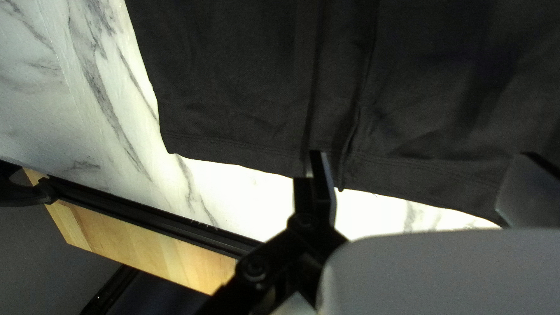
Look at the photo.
Operator: camera to the spot at pixel 40,246 longer than camera to the stitched hem at 234,144? (yes/no)
Robot: yes
Operator: Find the distance between the spot at pixel 21,192 and the camera. (in metres)
Robot: about 0.348 metres
Operator: Of the spot at pixel 220,252 and the spot at pixel 290,113, which one is farther from the camera?
Robot: the spot at pixel 220,252
Operator: Let me know the depth of the spot at pixel 468,142. (in metres)
Robot: about 0.182 metres
Operator: depth of the spot at pixel 90,94
(in metres)
Robot: about 0.260 metres
Operator: what is distance of the spot at pixel 91,267 to the camera
(in metres)
Robot: about 0.593 metres
